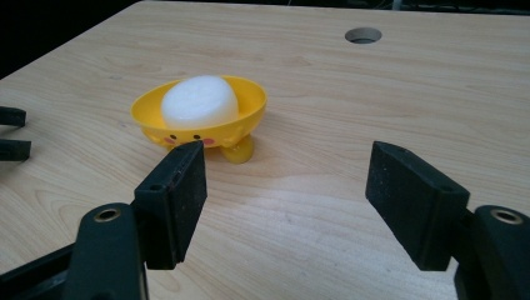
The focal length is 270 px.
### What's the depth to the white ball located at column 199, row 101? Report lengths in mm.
225 mm

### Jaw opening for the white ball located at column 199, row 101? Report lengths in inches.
2.5 in

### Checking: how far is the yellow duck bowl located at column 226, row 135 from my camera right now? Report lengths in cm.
22.2 cm

